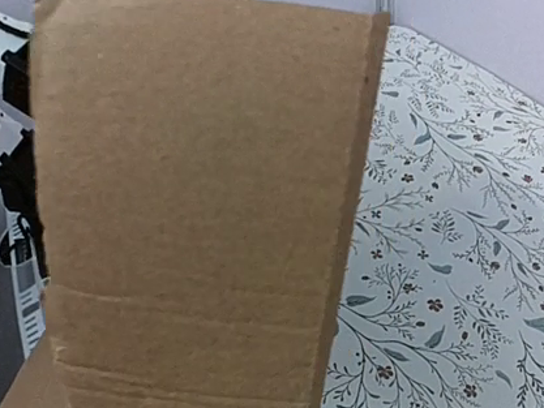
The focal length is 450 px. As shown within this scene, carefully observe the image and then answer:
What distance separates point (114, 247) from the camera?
0.092 m

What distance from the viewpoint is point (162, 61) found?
0.080 metres

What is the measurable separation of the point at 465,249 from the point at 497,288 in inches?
2.54

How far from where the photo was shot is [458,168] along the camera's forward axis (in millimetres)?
584

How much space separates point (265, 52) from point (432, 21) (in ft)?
2.935

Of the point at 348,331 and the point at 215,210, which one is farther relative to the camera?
the point at 348,331

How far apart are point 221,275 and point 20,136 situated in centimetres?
52.5

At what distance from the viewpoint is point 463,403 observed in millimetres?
370

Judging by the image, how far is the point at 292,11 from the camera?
75mm

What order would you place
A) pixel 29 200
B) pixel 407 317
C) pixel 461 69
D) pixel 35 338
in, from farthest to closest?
pixel 461 69
pixel 29 200
pixel 35 338
pixel 407 317

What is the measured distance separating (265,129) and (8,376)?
0.544 meters

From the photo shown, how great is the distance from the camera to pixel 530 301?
428 millimetres

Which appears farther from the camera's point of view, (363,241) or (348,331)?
(363,241)

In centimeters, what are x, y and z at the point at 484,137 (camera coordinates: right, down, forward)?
(32.3, -10.5, 62.3)

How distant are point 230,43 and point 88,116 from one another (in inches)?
1.27

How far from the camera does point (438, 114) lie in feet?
2.209

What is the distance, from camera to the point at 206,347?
97 millimetres

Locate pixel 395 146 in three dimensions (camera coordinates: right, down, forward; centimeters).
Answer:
(18.0, -8.5, 63.1)

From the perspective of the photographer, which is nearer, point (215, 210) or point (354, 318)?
point (215, 210)

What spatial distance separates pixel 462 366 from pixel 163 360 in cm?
38.7

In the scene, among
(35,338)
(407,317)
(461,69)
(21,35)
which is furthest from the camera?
(461,69)

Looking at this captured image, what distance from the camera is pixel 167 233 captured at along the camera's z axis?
0.090 metres

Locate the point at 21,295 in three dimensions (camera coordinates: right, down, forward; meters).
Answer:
(-0.345, 0.119, 0.537)
